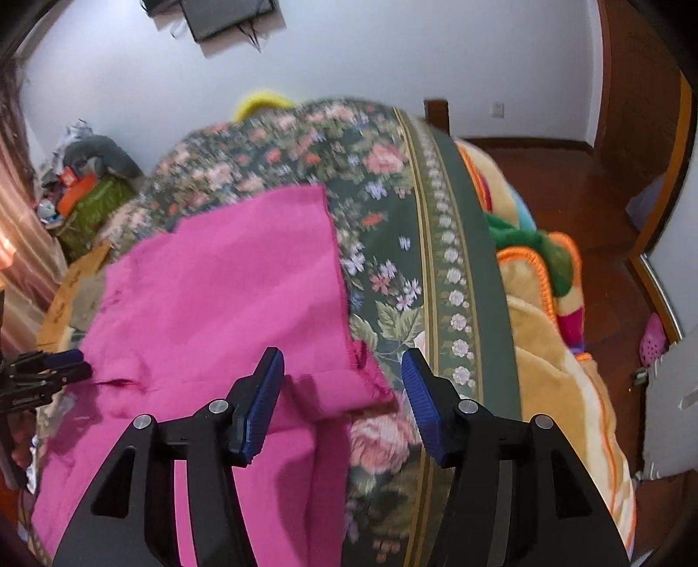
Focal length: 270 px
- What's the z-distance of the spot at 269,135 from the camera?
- about 470 mm
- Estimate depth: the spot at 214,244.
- about 232 mm
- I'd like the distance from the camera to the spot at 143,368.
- about 180 mm
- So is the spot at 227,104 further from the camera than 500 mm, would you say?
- yes
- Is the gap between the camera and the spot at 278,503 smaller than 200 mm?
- yes
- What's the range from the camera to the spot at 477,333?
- about 163 mm
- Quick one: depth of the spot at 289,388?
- about 128 mm
